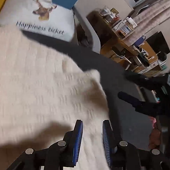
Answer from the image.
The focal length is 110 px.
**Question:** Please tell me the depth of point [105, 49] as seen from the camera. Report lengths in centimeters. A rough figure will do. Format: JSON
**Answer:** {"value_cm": 97}

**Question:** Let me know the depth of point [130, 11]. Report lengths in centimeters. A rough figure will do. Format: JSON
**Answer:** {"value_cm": 113}

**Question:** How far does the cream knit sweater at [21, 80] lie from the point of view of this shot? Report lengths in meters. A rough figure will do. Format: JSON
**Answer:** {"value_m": 0.15}

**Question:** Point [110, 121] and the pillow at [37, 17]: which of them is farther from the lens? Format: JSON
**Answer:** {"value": "pillow at [37, 17]"}

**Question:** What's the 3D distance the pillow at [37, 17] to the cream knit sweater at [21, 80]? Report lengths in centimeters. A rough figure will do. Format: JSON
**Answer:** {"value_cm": 46}

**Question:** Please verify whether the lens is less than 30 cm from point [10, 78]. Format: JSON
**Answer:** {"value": true}

